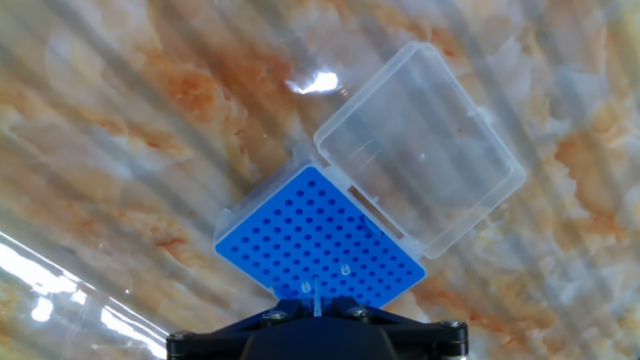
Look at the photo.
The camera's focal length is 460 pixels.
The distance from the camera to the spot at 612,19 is 28.1cm.
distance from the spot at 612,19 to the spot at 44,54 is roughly 32.5cm
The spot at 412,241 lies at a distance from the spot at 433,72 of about 11.3cm.
